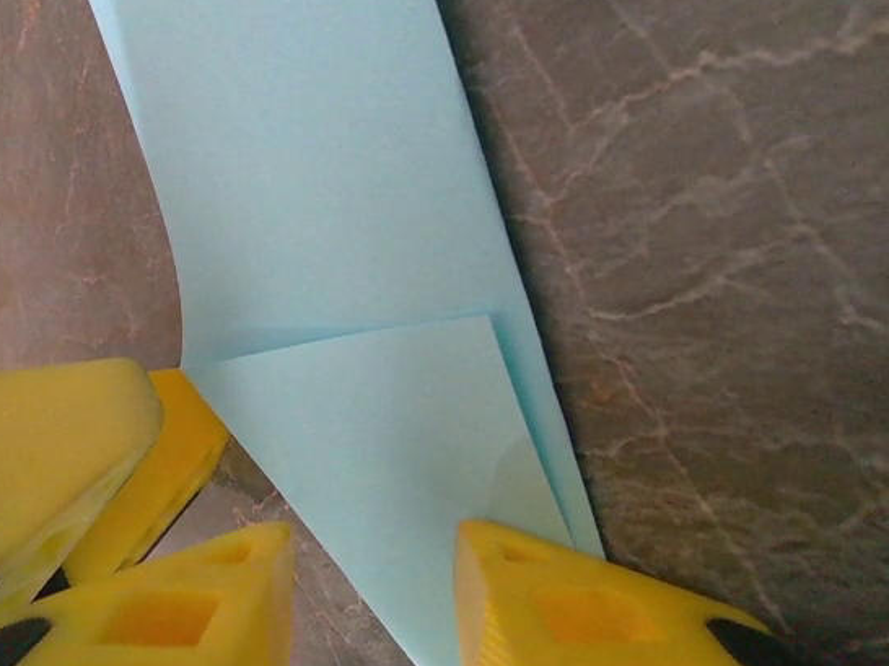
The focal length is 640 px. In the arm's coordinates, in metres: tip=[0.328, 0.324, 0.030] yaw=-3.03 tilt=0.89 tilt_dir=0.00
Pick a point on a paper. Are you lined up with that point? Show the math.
Paper: at (391, 438)
Going straight down, the gripper lands at: (420, 526)
Gap right in the picture ≈ -0.007 m
Gap up in the picture ≈ 0.013 m
Picture right, in the arm's axes = (cos(yaw), sin(yaw)) = (cos(-3.03), sin(-3.03)) = (-0.994, -0.111)
Picture up, in the arm's axes = (-sin(yaw), cos(yaw)) = (0.111, -0.994)
Move = gap right × picture right + gap up × picture up = -0.007 × (-0.994, -0.111) + 0.013 × (0.111, -0.994) = (0.008, -0.012) m
New position = tip + move = (0.328, 0.324) + (0.008, -0.012) = (0.336, 0.312) m
Distance to move = √(0.008² + (-0.012)²) = 0.014 m
Lined up (within 0.02 m)? 0.014 < 0.02, so yes
